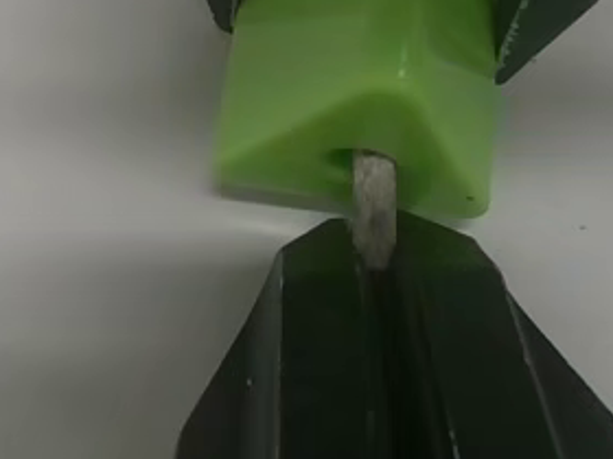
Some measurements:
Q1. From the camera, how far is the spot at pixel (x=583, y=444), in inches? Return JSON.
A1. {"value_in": 2.6}

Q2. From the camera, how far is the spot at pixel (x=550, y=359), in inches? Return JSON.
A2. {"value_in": 2.8}

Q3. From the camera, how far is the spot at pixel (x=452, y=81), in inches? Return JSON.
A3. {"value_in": 3.4}

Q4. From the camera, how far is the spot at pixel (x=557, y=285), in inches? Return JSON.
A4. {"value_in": 3.9}

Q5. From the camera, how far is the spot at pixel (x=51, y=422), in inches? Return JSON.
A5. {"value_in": 3.7}

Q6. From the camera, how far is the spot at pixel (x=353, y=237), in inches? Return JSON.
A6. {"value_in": 3.5}

